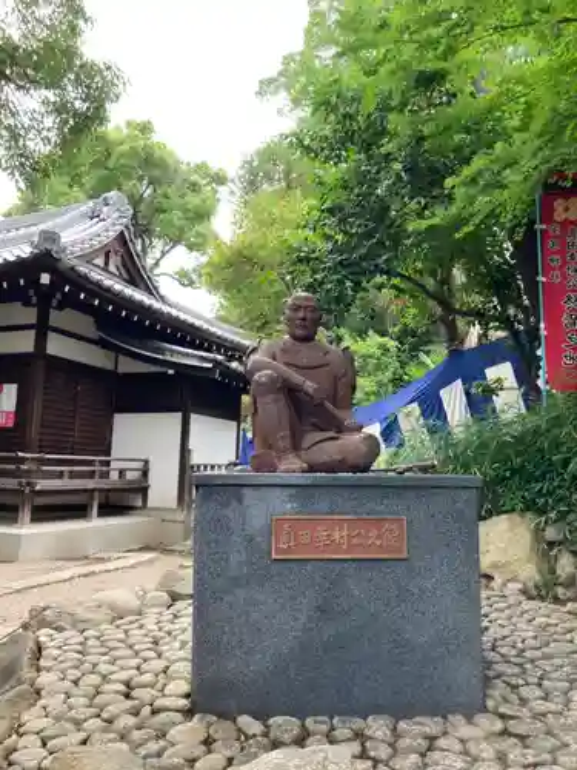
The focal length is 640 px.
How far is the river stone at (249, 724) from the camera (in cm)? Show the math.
Opposite edges: (235, 719), (264, 733)
Physical span: about 15.4 cm
Span in the image = sqrt((264 - 235)^2 + (733 - 719)^2) = 32 px
Depth = focal length * physical span / span in the image = 640 * 15.4 / 32 = 308.0 cm
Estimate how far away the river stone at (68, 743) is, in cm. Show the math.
Opposite edges: (46, 749), (86, 735)
Physical span: about 18.6 cm
Span in the image = sqrt((86 - 46)^2 + (749 - 735)^2) = 42 px
Depth = focal length * physical span / span in the image = 640 * 18.6 / 42 = 283.4 cm
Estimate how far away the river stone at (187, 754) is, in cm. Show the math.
Opposite edges: (164, 753), (206, 753)
Physical span: about 18.1 cm
Span in the image = 206 - 164 = 42 px
Depth = focal length * physical span / span in the image = 640 * 18.1 / 42 = 275.8 cm
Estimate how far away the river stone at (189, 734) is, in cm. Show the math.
Opposite edges: (166, 735), (207, 734)
Physical span: about 19.0 cm
Span in the image = sqrt((207 - 166)^2 + (735 - 734)^2) = 41 px
Depth = focal length * physical span / span in the image = 640 * 19.0 / 41 = 296.6 cm
